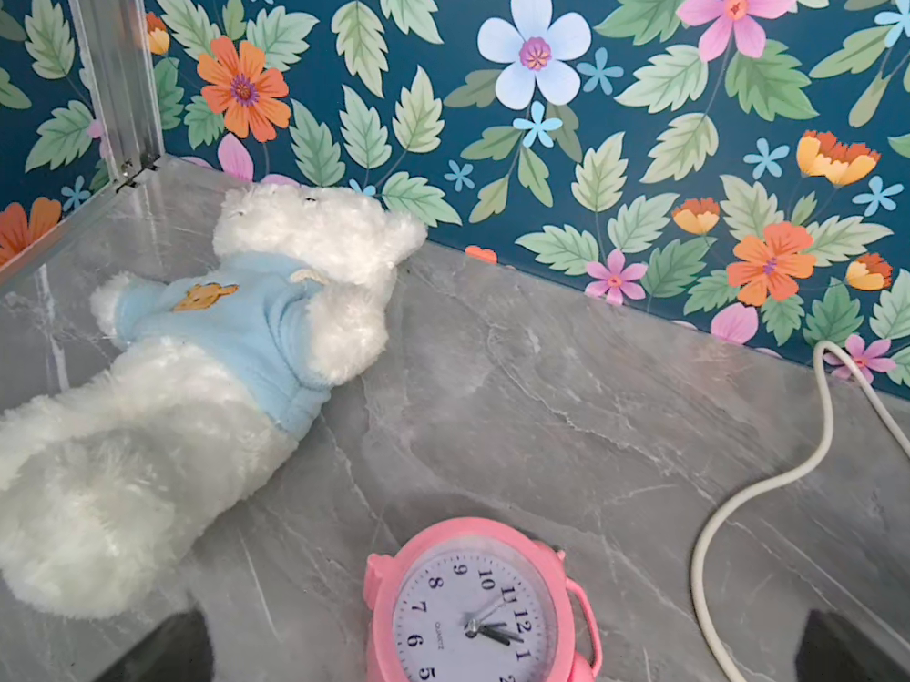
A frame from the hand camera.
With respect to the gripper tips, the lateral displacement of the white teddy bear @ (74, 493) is 161 mm left.
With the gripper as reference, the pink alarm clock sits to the left.
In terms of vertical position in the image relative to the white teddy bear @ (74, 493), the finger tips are further down.
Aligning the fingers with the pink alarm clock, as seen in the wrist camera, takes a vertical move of 193 mm down.
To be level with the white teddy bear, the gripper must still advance 107 mm.
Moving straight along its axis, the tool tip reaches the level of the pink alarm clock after 128 mm.
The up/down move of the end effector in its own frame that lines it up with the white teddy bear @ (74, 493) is 72 mm down.
